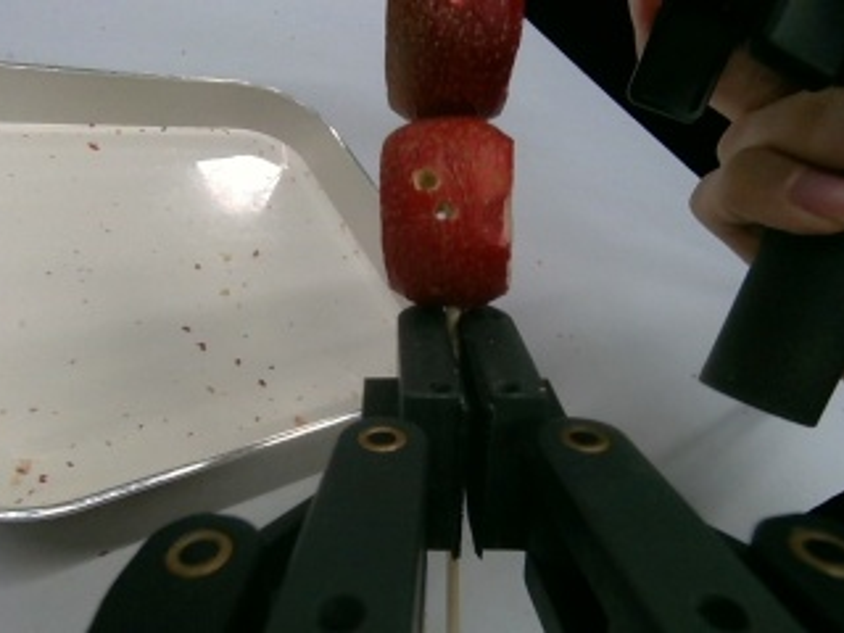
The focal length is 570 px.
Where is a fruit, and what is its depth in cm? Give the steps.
Position in the image: (447, 162)
Endpoints: (447, 117), (447, 304)
Apparent size = 304 - 117 = 187 px
True size: about 2.9 cm
Depth = focal length * true size / apparent size = 570 * 2.9 / 187 = 8.8 cm
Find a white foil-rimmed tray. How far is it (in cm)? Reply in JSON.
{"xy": [125, 304], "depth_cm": 16.0}
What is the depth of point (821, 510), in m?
0.23
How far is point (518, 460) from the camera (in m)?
0.07
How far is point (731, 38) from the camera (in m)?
0.13
